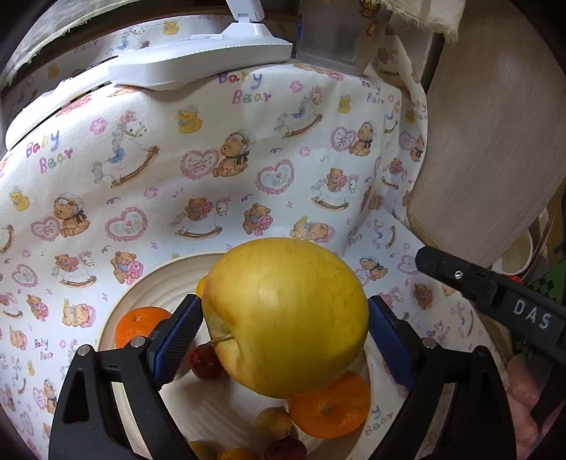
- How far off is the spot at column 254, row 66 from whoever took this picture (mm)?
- 115 mm.
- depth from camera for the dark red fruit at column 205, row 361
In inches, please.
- 4.5 in.
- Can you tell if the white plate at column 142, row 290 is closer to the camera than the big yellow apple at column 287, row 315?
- No.
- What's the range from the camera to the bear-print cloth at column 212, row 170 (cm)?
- 14.9 cm.
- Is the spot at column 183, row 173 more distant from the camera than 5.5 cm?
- Yes.
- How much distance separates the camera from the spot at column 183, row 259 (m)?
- 0.155 m.
